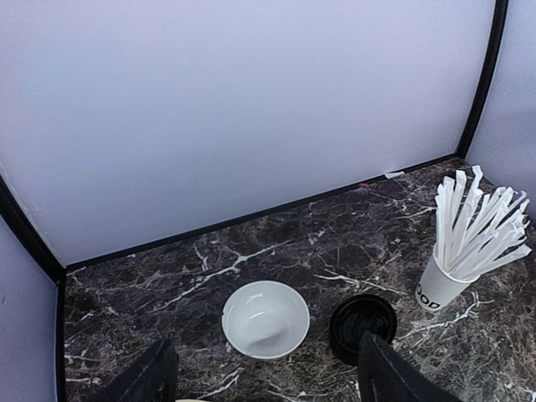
Operator: Work out how far the gripper fingertips are from the black lid. No need to be exact.
Robot: 31 centimeters.
Operator: Give the depth of the white cup at (x=438, y=288) relative to the camera. No need to be exact.
Robot: 36 centimeters.
Operator: Should the hand be moved left or right to match up with the white cup at (x=438, y=288)?
Robot: Right.
